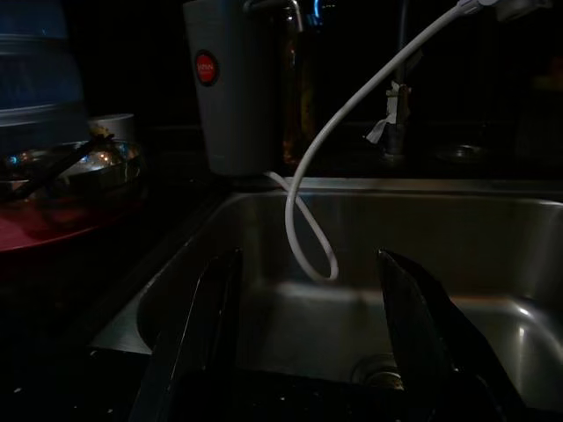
Can you tell me which is farther away, the surface at x=382, y=201 or the surface at x=153, y=389? Answer: surface at x=382, y=201
Which is nearest the camera out of the surface at x=357, y=203 and the surface at x=90, y=125? Answer: surface at x=357, y=203
Camera-to-surface at x=48, y=86 range in centimeters? Number only. Answer: 58.3
Check whether the distance from the camera to the surface at x=385, y=201 exceeds 100 centimeters. Answer: No.
Distance of the surface at x=396, y=168 from camera < 70 centimeters? Answer: Yes.
